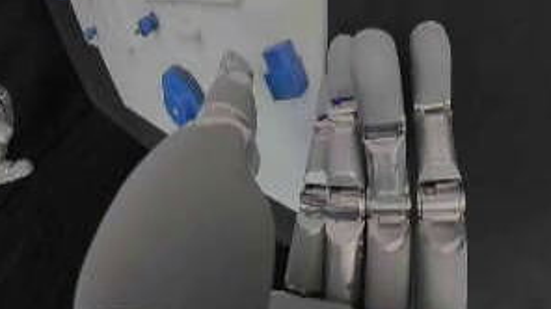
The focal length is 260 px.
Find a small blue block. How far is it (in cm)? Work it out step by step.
Position in the image: (283, 66)
Opposite edges: (265, 76), (303, 66)
Apparent size = sqrt((303 - 265)**2 + (76 - 66)**2) = 39 px
Physical size ~ 2.3 cm
Distance = focal length * physical size / apparent size = 260 * 2.3 / 39 = 15.3 cm
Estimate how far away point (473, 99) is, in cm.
11.2
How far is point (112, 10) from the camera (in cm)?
23.1
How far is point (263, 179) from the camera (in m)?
0.26
